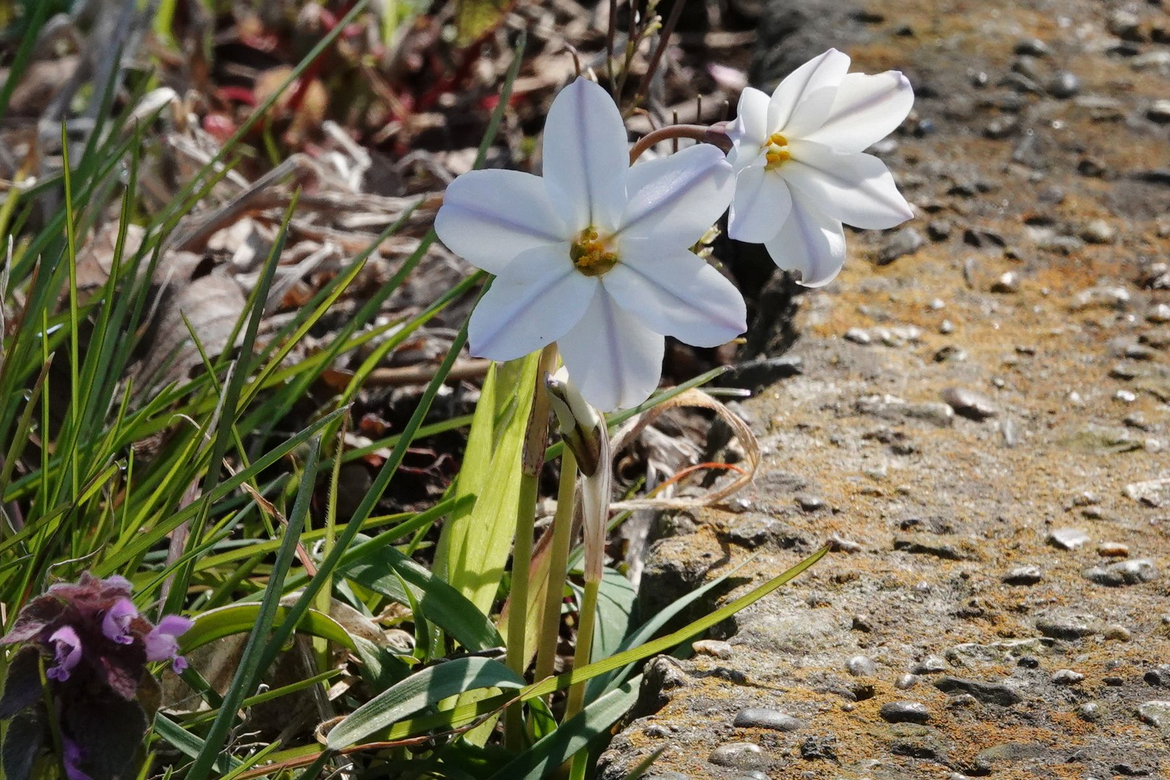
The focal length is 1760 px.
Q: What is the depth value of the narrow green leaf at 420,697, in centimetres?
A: 27.0 cm
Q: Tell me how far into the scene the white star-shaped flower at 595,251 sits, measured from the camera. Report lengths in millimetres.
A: 254 mm
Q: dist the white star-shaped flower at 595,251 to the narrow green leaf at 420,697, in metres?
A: 0.074 m
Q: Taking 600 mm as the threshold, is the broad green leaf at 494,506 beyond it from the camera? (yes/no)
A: no
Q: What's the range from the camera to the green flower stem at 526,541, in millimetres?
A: 282 mm
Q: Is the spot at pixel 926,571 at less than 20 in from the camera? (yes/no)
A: yes
